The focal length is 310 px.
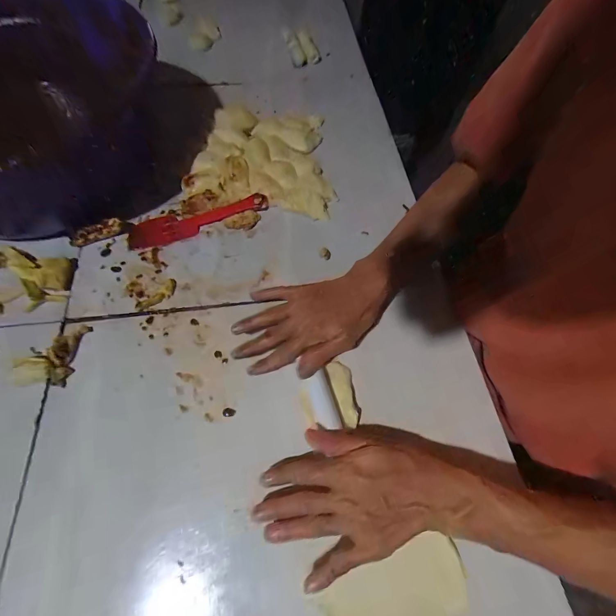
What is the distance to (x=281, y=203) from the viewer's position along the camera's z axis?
47.6 centimetres

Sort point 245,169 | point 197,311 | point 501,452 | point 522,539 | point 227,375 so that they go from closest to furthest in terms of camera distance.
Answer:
point 522,539 < point 227,375 < point 197,311 < point 245,169 < point 501,452

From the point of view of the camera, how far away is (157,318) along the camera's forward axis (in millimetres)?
398

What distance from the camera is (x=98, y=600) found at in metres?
0.325

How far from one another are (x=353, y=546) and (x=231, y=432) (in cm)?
22.9

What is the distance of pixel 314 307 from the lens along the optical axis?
0.346 metres

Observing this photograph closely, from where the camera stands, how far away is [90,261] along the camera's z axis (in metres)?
0.433

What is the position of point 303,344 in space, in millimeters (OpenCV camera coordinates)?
(-5, 39, 336)

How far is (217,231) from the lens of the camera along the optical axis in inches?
17.98

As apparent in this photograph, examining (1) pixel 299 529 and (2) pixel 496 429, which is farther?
(2) pixel 496 429

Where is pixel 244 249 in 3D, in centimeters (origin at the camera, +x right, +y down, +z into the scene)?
(-9.1, -8.4, 44.8)

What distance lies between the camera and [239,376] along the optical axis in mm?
366

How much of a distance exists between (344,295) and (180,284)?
0.218 meters

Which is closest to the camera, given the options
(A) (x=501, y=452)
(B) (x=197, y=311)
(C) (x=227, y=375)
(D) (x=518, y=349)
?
(D) (x=518, y=349)

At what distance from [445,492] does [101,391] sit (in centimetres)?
39.9

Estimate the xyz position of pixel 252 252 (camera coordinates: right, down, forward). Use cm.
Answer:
(-7.9, -8.0, 44.7)

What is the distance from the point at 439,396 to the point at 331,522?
20.71 inches

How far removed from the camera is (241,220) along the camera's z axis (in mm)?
467

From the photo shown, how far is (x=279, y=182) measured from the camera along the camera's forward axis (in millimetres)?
481

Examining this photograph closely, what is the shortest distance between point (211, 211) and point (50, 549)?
44.2 centimetres

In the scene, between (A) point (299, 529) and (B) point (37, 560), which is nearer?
(A) point (299, 529)

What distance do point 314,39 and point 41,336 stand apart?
0.769m

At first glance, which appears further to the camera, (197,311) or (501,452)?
(501,452)
